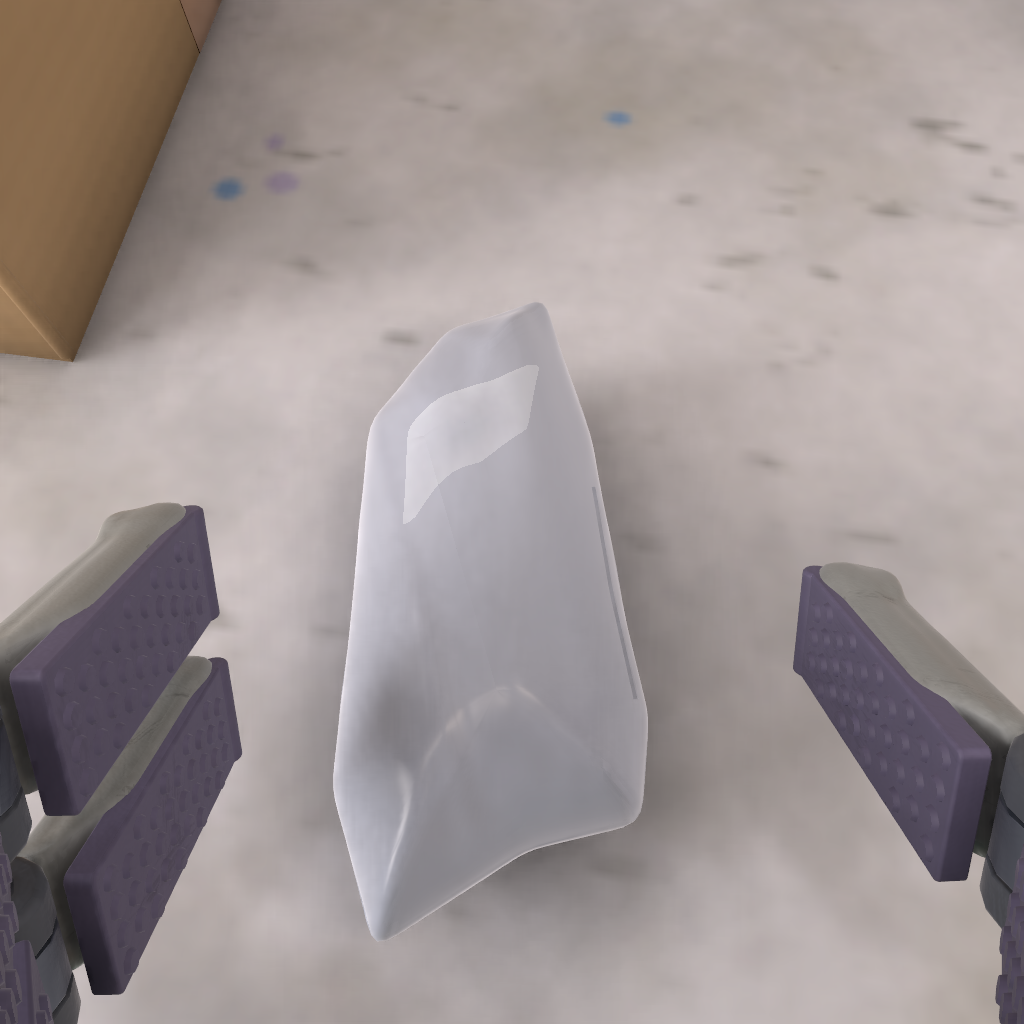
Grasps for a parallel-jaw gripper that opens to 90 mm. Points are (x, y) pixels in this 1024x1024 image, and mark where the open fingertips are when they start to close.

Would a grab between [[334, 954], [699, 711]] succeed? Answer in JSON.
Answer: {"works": true}

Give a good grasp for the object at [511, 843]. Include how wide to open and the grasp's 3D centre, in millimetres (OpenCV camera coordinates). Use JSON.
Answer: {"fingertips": [[298, 617], [661, 563]], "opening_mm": 79, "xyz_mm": [-6, 17, 192]}

